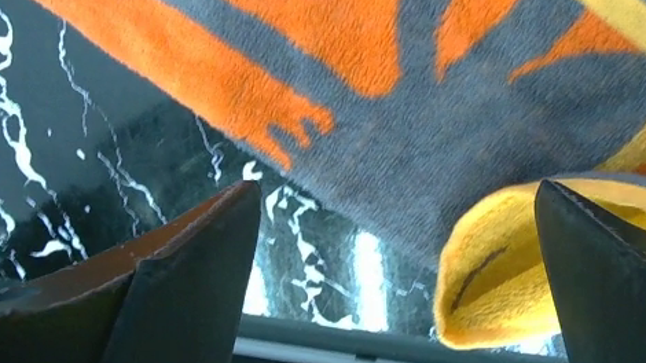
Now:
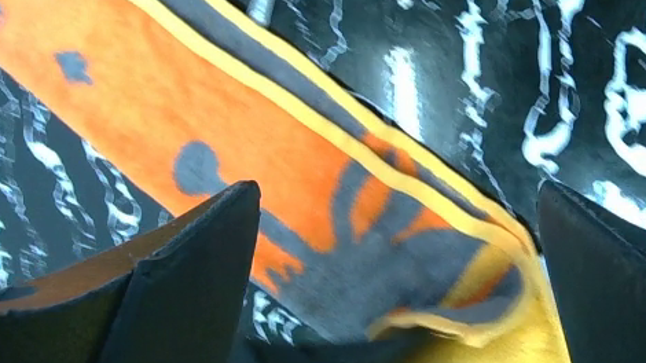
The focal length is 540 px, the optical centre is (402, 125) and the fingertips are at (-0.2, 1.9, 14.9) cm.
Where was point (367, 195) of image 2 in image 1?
out of view
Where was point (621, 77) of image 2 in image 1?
out of view
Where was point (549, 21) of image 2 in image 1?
out of view
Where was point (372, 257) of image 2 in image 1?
[466, 103]
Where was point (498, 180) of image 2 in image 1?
out of view
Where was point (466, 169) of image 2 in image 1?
out of view
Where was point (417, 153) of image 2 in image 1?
out of view
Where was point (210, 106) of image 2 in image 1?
out of view
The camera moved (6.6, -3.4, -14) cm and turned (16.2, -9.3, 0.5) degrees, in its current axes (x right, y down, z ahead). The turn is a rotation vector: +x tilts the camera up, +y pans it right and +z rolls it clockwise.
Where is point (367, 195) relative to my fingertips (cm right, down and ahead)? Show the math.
In image 1: out of view, so can't triangulate
Estimated depth: about 29.5 cm
Right of the camera = (x - centre x) * depth / focal length = (367 - 402) * 29.5 / 540 = -1.9 cm
Down from the camera = (y - centre y) * depth / focal length = (195 - 125) * 29.5 / 540 = 3.8 cm
From the fingertips = (right, down, depth) - fingertips = (-1.9, 3.8, 29.5) - (-0.2, 1.9, 14.9) = (-1.7, 1.9, 14.6) cm
Between the fingers? no
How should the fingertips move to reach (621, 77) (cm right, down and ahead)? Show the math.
In image 1: out of view, so can't triangulate
Estimated depth: about 24.8 cm
Right of the camera = (x - centre x) * depth / focal length = (621 - 402) * 24.8 / 540 = 10.1 cm
Down from the camera = (y - centre y) * depth / focal length = (77 - 125) * 24.8 / 540 = -2.2 cm
From the fingertips = (right, down, depth) - fingertips = (10.1, -2.2, 24.8) - (-0.2, 1.9, 14.9) = (10.3, -4.1, 9.9) cm
Between the fingers? no
